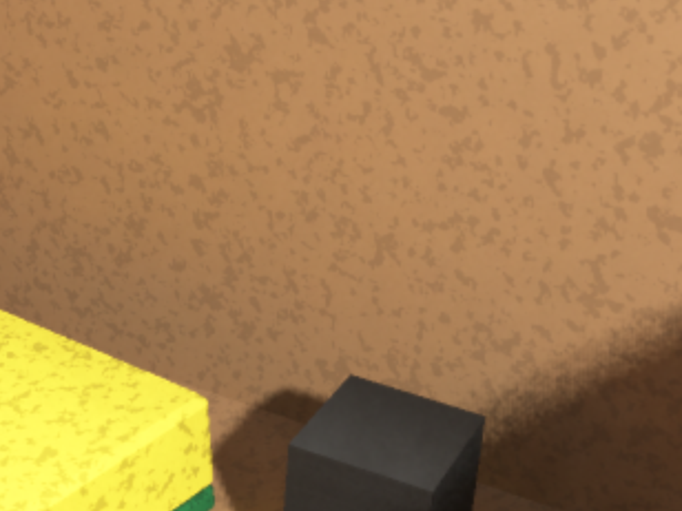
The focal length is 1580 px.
**How far away does pixel <138, 76> sit from the point where this was shot? In centimetres, please.**
about 37.5cm

**When you look at this photo, can you tell me which of the two, the block near <379, 494> or pixel <215, 268>, is positioned farther away from the camera that took it?**
pixel <215, 268>

**What's the depth to pixel <395, 131>? In centimetres, please.**
about 34.0cm

**So how far away from us is pixel <505, 105> in this picture? In centimetres, please.**
about 32.2cm

**Pixel <612, 476> is less than 15cm from camera, true? True or false?**
false

**Does the camera see pixel <497, 67> at a greater distance than pixel <244, 478>? True or false?**
false

